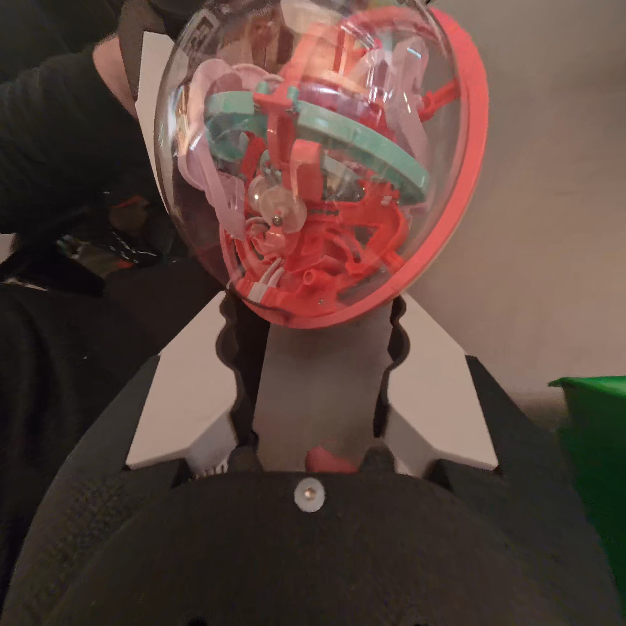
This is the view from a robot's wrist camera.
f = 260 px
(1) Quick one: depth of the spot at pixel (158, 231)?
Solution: 1603 millimeters
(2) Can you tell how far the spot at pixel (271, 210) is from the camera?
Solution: 106 millimeters
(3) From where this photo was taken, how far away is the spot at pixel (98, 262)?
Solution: 1801 millimeters
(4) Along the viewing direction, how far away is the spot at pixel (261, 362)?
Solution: 220 millimeters
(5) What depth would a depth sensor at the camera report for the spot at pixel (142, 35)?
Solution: 151 millimeters
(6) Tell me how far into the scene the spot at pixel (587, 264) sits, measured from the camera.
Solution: 154 millimeters
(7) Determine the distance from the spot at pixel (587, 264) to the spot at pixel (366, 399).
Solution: 154 millimeters
